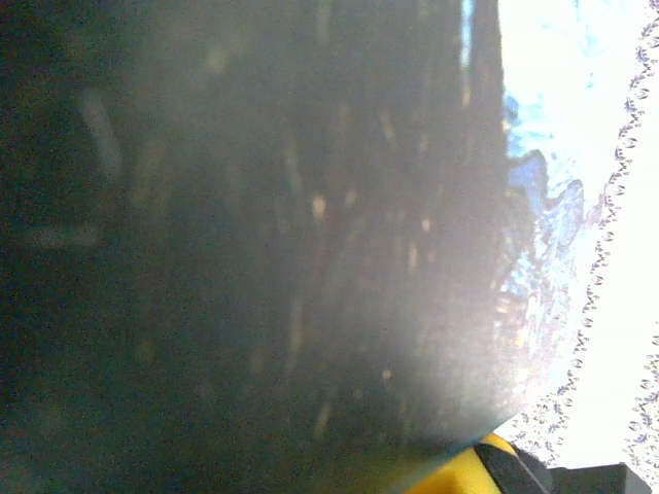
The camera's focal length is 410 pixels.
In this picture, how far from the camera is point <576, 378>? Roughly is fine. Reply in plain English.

Looks like 56 cm.

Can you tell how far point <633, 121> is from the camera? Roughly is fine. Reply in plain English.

Point <633, 121> sits about 50 cm away.

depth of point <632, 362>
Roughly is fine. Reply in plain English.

The depth is 52 cm.

